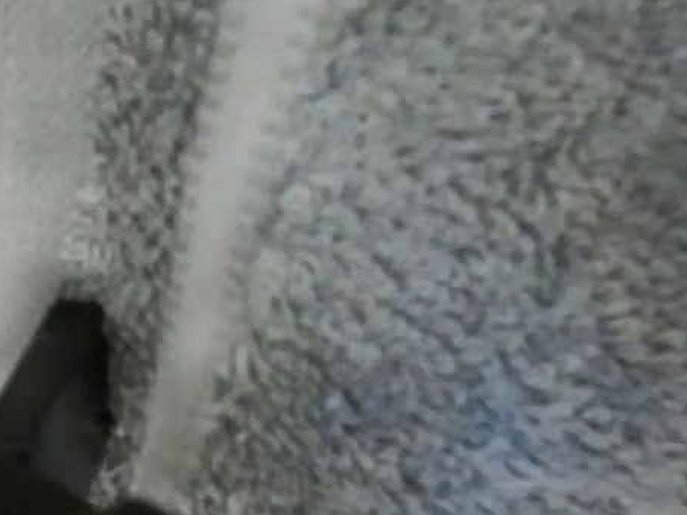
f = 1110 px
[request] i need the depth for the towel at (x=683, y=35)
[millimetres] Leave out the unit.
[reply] 133
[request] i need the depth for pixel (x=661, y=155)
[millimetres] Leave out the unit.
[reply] 138
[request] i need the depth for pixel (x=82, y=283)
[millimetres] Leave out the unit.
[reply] 156
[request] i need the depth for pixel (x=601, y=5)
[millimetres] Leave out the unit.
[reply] 133
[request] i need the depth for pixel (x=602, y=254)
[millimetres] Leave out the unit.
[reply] 143
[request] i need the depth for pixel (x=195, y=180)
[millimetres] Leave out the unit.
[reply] 147
